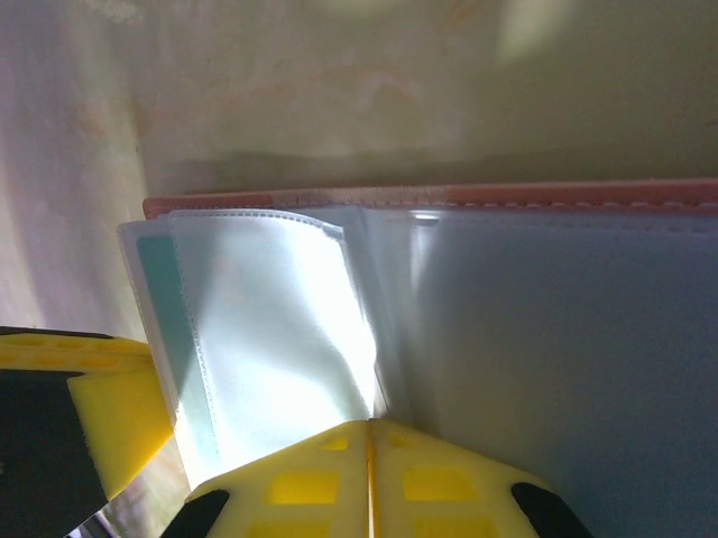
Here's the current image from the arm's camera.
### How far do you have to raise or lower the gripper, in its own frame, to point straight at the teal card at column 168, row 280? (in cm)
2.1cm up

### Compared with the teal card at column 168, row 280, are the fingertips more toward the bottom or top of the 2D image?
bottom

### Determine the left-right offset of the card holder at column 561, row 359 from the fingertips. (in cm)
2.8cm right

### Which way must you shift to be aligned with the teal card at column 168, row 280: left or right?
left

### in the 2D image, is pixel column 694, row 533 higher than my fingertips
no

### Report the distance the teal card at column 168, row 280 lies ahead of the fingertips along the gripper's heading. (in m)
0.034m

